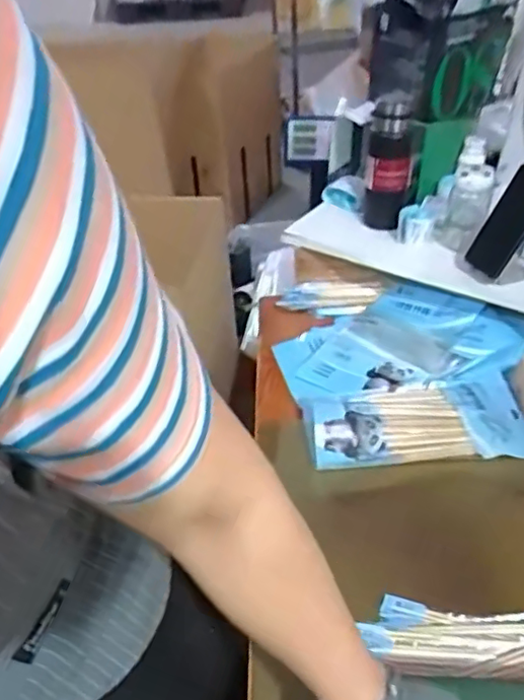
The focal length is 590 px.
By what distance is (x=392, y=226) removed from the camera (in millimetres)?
1178

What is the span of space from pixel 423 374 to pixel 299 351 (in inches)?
8.87

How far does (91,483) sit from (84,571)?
210 millimetres

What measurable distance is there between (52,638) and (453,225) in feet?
3.42

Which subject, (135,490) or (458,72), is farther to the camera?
(458,72)

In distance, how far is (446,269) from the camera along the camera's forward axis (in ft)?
3.56

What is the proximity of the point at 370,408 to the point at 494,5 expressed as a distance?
674 mm

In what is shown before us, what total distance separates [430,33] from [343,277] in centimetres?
40.0

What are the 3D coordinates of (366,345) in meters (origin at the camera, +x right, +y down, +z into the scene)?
(0.184, 0.005, 1.069)

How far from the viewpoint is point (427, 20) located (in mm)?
1051

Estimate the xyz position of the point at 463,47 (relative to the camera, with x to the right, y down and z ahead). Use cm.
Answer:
(33.1, -47.1, 111.0)

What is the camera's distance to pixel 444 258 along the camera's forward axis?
1.10 meters

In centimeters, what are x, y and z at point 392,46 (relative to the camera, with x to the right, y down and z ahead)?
(22.3, -49.1, 115.4)

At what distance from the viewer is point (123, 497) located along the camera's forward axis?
0.825 feet

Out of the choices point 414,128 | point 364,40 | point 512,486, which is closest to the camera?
point 512,486

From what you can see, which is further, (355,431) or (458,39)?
(458,39)

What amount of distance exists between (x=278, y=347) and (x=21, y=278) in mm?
947

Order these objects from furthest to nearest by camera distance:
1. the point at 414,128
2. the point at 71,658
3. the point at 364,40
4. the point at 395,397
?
1. the point at 364,40
2. the point at 414,128
3. the point at 395,397
4. the point at 71,658

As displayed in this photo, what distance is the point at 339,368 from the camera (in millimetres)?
1041

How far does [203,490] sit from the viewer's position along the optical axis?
0.29 meters

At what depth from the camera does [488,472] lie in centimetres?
83.7

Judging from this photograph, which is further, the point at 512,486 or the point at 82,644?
the point at 512,486

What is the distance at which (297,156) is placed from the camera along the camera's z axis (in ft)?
6.92
